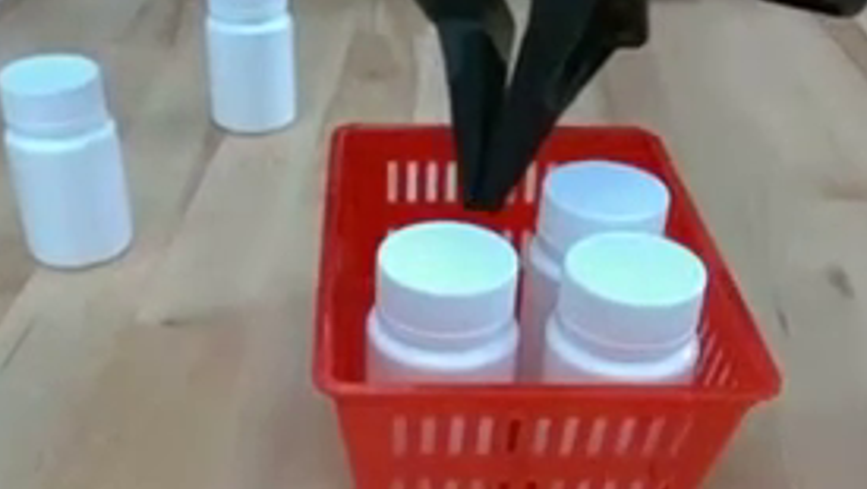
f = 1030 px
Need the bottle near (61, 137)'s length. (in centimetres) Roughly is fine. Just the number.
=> 8
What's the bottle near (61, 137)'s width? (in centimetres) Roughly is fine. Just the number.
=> 4
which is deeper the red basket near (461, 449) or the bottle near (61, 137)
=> bottle
